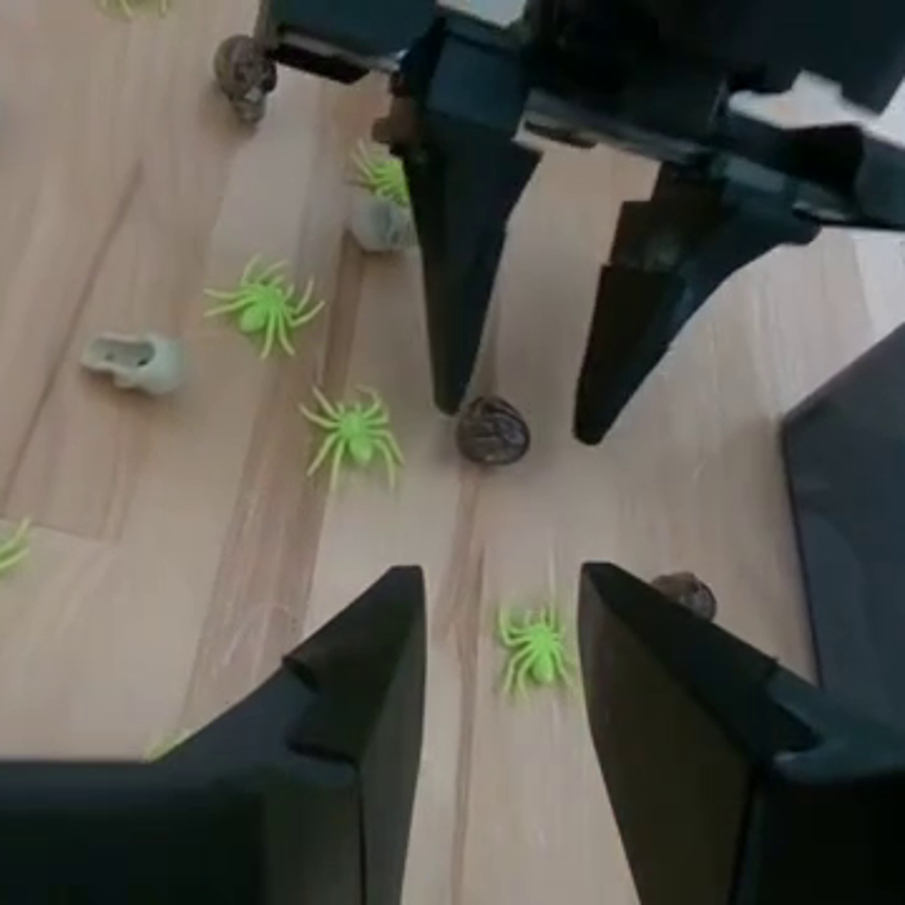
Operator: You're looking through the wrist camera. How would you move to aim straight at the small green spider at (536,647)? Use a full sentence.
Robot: The planar move that aligns the end effector with the small green spider at (536,647) is 0.023 m right and 0.071 m down.
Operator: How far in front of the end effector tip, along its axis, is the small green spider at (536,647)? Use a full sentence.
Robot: Moving straight along its axis, the tool tip reaches the level of the small green spider at (536,647) after 0.094 m.
